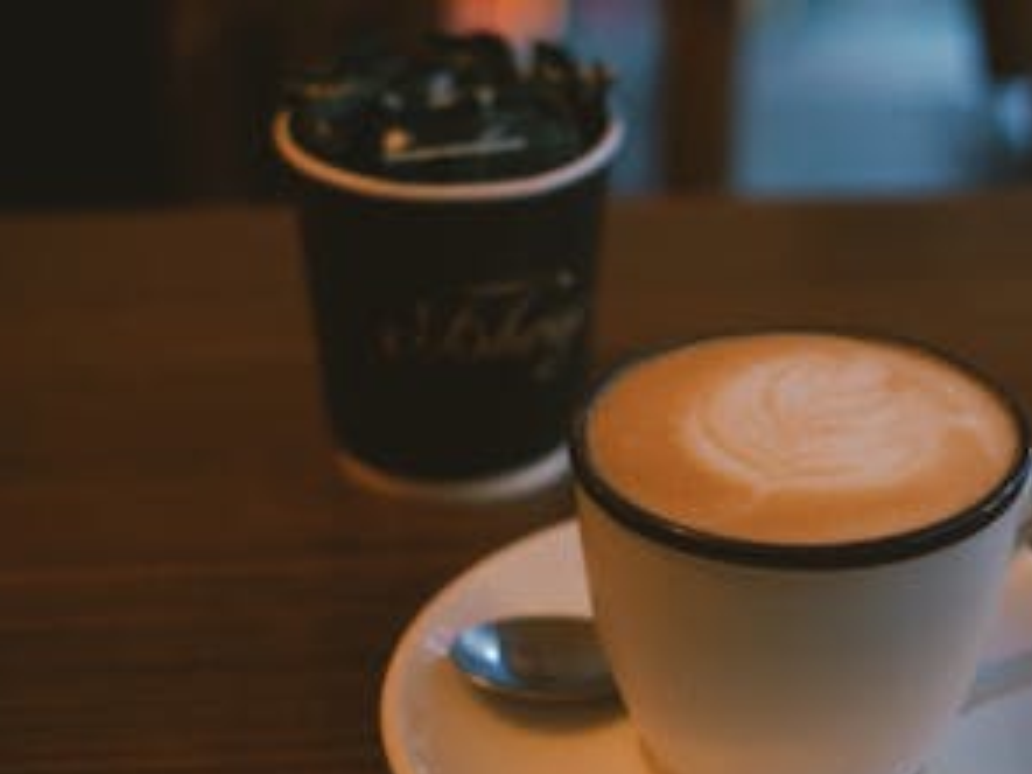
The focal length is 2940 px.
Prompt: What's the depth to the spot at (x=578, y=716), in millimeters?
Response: roughly 628 mm

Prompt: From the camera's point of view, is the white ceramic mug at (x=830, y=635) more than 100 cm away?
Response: no

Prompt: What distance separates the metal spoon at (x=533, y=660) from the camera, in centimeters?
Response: roughly 63 cm

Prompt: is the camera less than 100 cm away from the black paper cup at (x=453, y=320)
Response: yes

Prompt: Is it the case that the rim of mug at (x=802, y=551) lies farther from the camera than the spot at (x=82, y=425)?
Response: no

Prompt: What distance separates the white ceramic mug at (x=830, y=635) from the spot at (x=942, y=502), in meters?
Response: roughly 0.04 m

